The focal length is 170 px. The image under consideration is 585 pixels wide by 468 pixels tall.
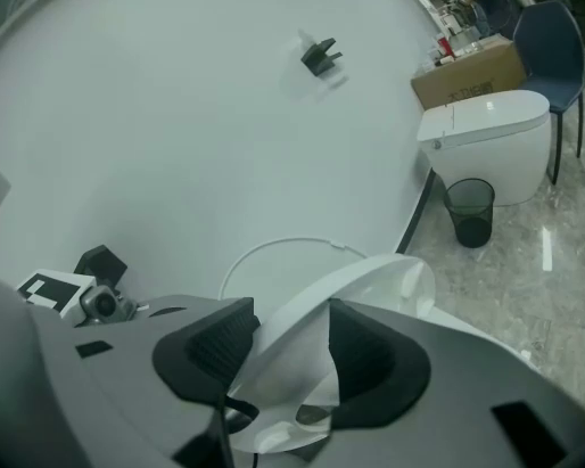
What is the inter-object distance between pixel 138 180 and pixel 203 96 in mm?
321

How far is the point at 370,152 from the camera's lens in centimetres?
71.2

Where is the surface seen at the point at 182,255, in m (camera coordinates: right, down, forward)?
(-0.321, 0.069, 0.458)

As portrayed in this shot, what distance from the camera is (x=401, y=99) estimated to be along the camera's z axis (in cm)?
79.2

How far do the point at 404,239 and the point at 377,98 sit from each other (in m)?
0.81

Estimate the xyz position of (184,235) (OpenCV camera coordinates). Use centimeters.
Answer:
(-31.1, 0.9, 45.3)

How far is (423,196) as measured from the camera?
974 millimetres

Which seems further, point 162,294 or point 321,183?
point 321,183

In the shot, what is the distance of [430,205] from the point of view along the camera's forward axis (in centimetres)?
95.9

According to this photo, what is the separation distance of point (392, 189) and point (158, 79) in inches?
42.83

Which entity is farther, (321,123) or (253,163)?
(321,123)

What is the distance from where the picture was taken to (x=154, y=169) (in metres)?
0.39

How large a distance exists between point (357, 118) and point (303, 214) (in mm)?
525

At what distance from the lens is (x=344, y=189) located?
0.67 metres

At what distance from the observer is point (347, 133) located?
643 millimetres

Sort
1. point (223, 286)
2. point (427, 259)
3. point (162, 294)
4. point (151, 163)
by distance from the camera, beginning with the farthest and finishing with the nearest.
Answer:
point (427, 259)
point (162, 294)
point (151, 163)
point (223, 286)

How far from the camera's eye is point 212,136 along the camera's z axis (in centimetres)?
43.7
